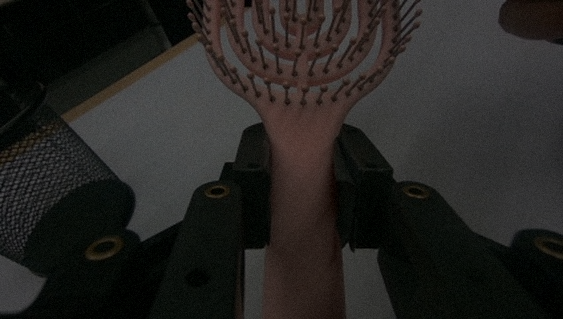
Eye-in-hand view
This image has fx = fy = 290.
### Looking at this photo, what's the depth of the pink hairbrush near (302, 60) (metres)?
~0.093 metres

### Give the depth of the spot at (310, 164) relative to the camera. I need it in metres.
~0.086 metres

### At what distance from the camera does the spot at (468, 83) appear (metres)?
~0.235 metres

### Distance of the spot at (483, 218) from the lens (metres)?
~0.154 metres

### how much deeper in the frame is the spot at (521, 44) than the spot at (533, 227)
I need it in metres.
~0.111 metres

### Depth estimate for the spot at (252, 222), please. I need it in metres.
~0.075 metres

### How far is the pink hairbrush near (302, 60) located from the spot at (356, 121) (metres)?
~0.148 metres

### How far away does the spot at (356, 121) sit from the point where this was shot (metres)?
~0.231 metres

